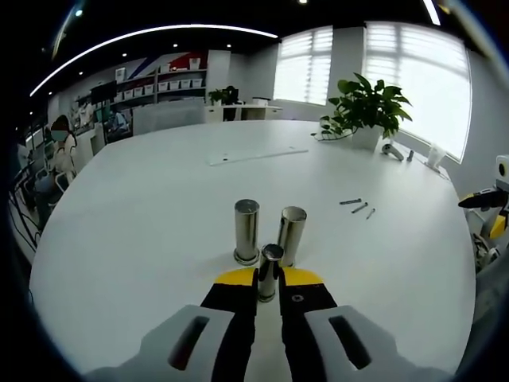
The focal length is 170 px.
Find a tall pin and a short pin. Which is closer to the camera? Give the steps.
Tall pin: at (245, 231), depth ≈ 13.5 cm
Short pin: at (271, 267), depth ≈ 9.8 cm
Depths: 9.8 < 13.5
Closer: short pin
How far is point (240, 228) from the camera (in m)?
0.134
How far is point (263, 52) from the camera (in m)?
3.553
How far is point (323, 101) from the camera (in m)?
2.634
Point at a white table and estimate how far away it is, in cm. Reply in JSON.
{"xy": [158, 207], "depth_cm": 21.2}
